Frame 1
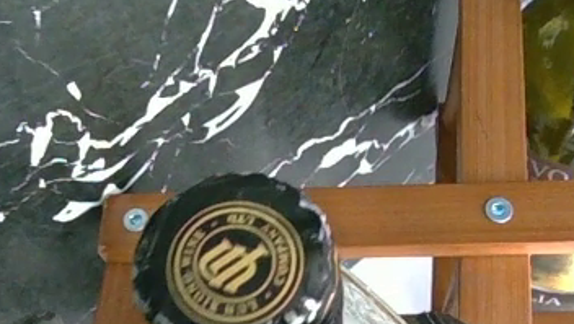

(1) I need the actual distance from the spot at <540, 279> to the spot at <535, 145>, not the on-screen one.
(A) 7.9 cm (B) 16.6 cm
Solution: A
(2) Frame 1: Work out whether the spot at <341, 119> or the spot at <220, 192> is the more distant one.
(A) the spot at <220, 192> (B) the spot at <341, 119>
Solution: B
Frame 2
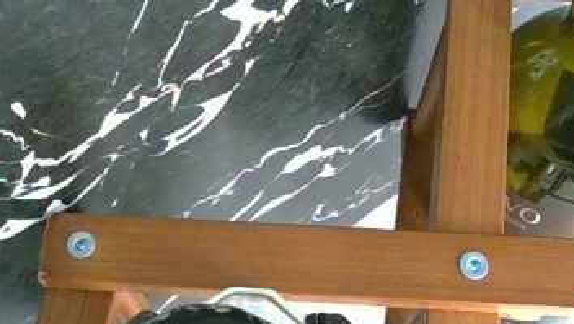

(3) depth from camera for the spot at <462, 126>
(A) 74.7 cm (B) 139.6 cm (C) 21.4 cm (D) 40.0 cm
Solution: C
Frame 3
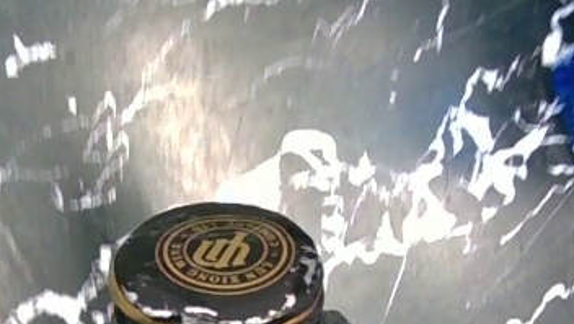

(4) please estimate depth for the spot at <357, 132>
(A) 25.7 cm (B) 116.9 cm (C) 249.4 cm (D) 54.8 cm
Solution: A
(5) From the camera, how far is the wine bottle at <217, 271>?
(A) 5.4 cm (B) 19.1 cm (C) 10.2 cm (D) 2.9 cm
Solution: C
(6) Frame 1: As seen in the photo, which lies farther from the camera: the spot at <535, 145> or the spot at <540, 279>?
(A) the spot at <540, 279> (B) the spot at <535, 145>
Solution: A
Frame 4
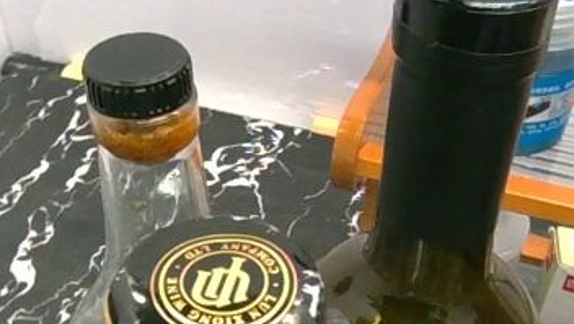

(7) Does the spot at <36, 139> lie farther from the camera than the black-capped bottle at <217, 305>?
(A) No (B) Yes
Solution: B
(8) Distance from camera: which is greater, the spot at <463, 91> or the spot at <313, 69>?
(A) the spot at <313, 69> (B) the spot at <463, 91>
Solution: A
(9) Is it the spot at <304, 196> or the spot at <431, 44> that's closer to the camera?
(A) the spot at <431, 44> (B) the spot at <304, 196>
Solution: A
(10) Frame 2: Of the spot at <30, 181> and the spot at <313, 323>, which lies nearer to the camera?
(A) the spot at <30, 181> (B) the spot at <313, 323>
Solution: B
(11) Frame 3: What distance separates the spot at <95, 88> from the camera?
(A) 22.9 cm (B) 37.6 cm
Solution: A
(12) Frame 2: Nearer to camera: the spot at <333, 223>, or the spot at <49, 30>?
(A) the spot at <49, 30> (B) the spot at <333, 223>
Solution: A
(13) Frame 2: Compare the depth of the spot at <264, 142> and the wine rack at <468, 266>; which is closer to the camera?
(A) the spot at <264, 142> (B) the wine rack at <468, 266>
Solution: B
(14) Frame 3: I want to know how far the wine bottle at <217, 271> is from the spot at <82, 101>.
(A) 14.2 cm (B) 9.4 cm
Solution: A
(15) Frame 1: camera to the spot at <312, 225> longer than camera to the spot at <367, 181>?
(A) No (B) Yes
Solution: A
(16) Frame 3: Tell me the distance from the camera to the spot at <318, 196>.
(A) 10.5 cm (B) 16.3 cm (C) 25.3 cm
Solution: C
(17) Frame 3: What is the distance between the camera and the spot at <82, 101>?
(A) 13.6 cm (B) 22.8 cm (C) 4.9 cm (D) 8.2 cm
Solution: B
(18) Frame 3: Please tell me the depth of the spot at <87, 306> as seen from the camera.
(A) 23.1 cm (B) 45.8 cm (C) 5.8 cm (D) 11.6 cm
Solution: A
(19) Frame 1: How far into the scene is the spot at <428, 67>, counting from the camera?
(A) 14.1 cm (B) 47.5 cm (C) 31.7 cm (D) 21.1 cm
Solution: C
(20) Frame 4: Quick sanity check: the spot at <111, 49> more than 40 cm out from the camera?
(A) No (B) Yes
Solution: A
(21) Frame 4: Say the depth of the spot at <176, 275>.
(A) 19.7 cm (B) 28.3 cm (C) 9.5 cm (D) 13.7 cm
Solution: C
